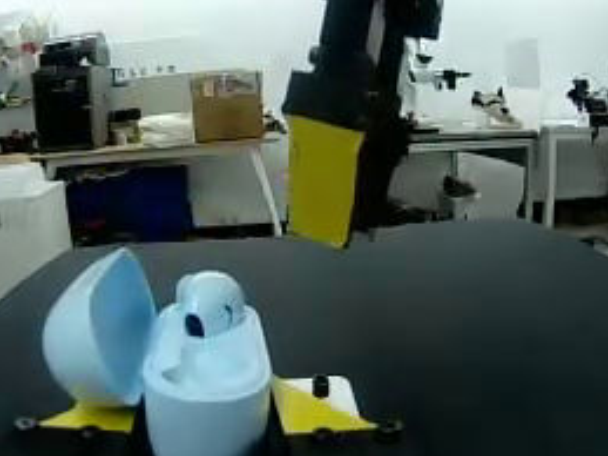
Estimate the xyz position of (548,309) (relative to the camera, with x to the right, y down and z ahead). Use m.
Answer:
(0.225, 0.075, 0.411)

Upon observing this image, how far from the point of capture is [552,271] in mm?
494

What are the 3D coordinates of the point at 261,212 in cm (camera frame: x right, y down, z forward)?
(-26.5, -9.6, 311.4)

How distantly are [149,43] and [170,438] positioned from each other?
3.130 meters

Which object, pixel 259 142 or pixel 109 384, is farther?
pixel 259 142

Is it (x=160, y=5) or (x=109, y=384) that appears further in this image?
(x=160, y=5)

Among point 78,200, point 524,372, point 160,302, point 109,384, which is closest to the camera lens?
point 109,384

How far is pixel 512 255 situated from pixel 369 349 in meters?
0.282

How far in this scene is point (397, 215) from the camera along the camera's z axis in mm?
2802

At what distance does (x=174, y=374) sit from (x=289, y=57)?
3.030 metres

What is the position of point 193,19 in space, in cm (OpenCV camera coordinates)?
(-65.4, -128.8, 282.2)

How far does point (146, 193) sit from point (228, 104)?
74.8cm

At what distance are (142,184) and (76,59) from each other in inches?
31.80

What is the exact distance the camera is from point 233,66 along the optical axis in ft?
9.519

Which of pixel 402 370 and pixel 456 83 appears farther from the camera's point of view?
pixel 456 83

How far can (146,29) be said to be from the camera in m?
2.805

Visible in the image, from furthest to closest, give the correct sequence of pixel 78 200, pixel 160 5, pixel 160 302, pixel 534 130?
pixel 160 5 > pixel 78 200 > pixel 534 130 > pixel 160 302

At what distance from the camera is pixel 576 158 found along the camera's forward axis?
10.833ft

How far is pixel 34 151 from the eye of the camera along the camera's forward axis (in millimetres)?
2612

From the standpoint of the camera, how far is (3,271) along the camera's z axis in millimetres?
1936

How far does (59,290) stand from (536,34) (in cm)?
338.5

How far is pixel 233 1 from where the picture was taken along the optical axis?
2.820 meters

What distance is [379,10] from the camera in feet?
0.497
